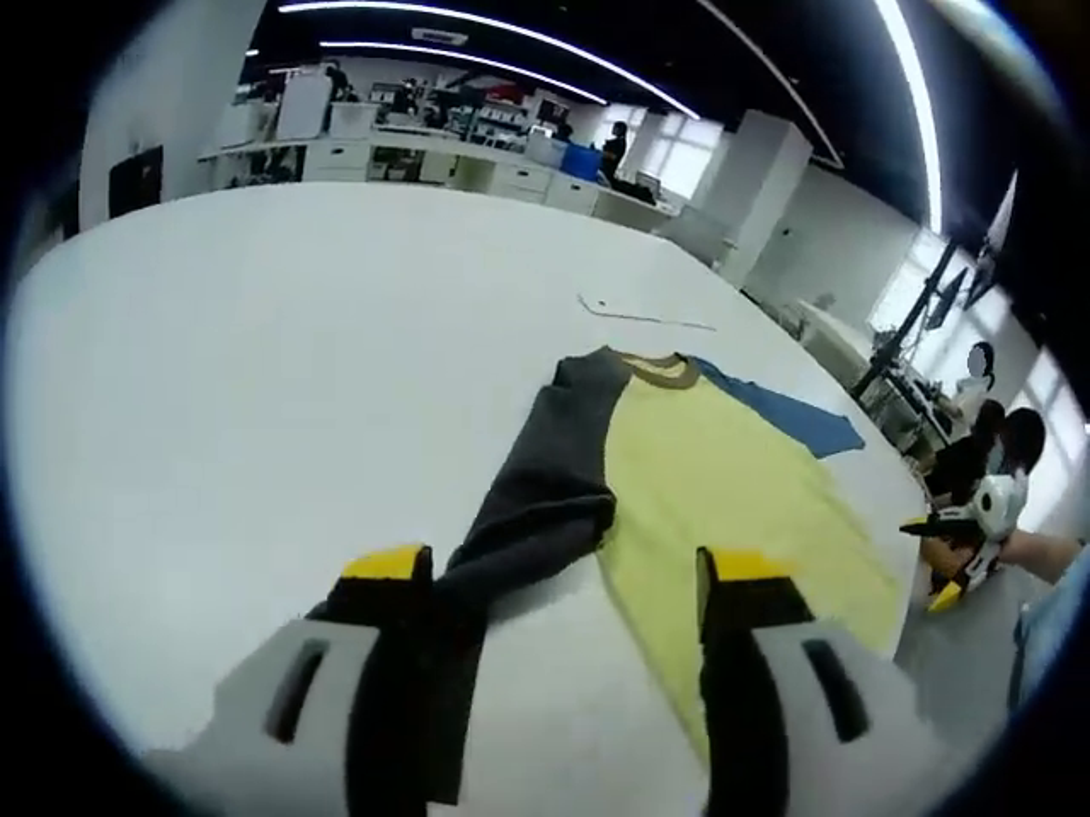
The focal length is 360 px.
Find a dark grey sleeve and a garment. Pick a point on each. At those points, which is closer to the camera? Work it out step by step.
Dark grey sleeve: at (547, 511), depth ≈ 16.9 cm
Garment: at (637, 460), depth ≈ 27.1 cm
Comparison: 16.9 < 27.1
Answer: dark grey sleeve
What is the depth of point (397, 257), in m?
0.406
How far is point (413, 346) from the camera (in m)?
0.295
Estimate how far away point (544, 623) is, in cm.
17.0
